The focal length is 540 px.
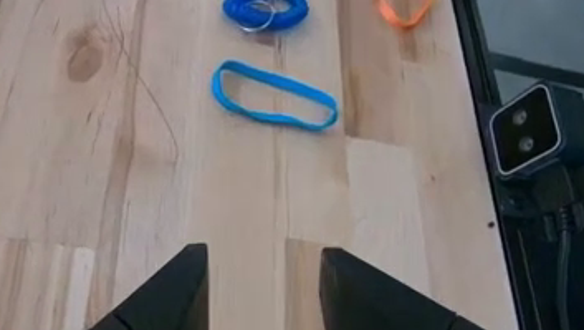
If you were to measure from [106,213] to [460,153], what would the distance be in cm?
22.0

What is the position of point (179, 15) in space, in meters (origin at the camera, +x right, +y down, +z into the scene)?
(-0.070, -0.092, 0.326)

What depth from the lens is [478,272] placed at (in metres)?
0.31

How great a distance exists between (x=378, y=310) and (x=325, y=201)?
0.22 m

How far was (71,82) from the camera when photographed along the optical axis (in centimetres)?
27.9

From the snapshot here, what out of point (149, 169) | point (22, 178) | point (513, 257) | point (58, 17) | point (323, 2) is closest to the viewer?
point (22, 178)

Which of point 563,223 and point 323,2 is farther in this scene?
point 323,2

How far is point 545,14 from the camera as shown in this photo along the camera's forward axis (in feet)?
6.77

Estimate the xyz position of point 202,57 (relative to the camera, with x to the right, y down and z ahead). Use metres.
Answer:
(-0.054, -0.064, 0.318)

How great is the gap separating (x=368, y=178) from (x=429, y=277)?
64 millimetres

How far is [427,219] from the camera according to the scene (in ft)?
1.05

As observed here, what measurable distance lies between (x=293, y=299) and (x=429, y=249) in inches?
3.47

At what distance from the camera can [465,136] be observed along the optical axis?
14.20 inches

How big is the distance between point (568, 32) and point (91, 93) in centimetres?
212.0

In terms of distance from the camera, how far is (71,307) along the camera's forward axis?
226 mm

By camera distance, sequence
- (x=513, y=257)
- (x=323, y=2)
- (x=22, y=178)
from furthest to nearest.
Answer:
(x=323, y=2) > (x=513, y=257) > (x=22, y=178)

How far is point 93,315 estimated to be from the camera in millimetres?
228

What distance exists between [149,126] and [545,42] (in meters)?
1.97

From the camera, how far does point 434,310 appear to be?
0.258 ft

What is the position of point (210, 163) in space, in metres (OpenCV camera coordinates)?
(-0.044, -0.001, 0.286)

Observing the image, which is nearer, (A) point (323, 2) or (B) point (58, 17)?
(B) point (58, 17)

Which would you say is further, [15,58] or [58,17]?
[58,17]

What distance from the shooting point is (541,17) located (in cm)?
204.4
